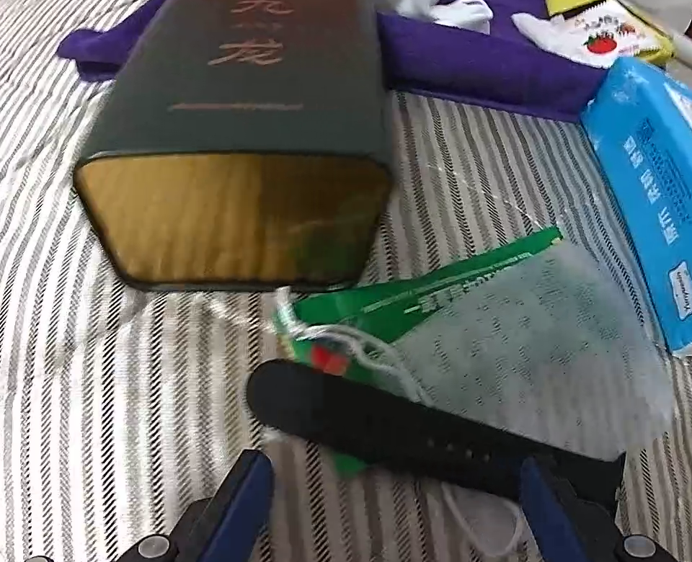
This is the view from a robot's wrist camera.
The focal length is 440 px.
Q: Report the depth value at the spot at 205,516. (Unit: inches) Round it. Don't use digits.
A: Three inches
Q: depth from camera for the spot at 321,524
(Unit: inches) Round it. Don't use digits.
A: Four inches
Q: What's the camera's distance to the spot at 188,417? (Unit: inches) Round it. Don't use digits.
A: Five inches
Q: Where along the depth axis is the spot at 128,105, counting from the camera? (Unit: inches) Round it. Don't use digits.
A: Four inches
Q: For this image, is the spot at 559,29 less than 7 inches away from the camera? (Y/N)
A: N
